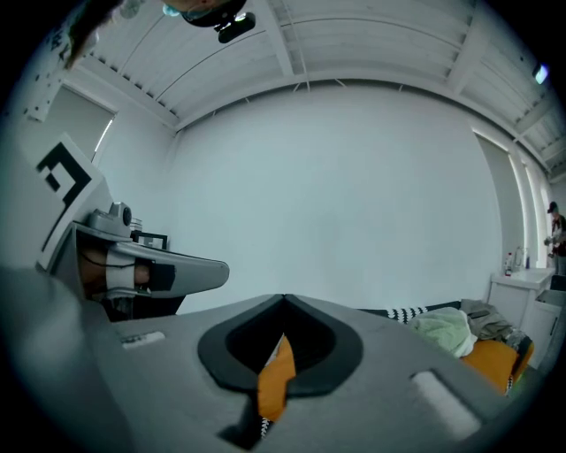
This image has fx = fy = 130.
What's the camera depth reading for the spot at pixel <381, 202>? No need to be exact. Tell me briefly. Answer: Its depth is about 750 millimetres.
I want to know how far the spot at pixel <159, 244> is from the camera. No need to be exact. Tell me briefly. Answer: The camera is 1144 millimetres from the spot at pixel <159, 244>.
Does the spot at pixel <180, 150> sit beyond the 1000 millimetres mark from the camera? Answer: yes
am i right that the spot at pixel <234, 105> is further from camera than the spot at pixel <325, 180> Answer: yes
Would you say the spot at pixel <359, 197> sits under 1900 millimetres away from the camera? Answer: yes
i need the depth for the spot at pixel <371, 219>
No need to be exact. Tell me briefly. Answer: About 758 millimetres from the camera.
